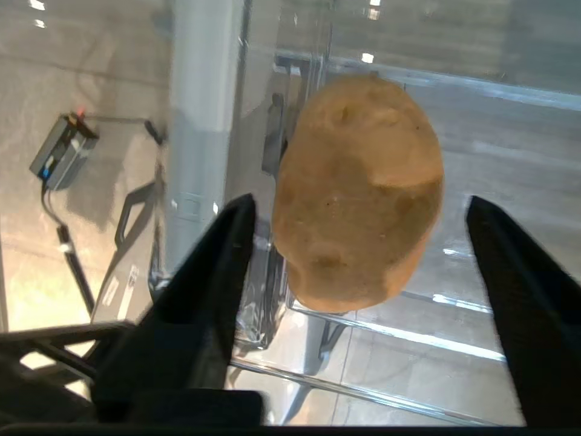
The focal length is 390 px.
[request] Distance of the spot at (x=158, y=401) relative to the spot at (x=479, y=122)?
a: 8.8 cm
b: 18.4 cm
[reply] b
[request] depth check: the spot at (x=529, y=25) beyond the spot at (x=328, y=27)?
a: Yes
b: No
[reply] b
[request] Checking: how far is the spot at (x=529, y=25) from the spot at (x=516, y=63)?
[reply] 1.6 cm
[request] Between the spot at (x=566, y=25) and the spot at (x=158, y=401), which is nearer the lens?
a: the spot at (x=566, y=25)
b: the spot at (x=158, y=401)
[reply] b
